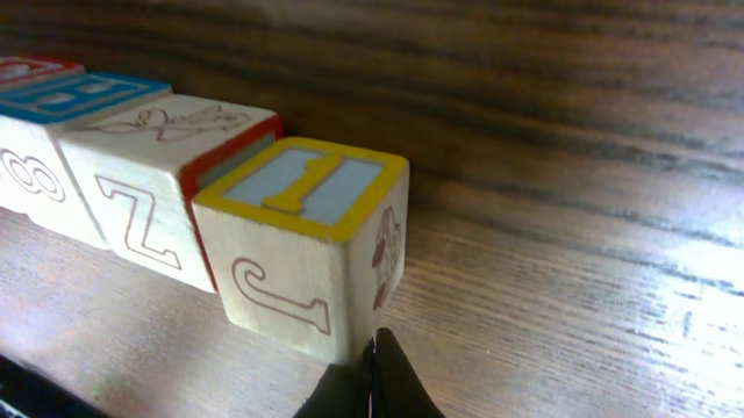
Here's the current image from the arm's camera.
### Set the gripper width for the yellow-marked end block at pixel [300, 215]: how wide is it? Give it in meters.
0.042

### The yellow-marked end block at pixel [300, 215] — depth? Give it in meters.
0.062

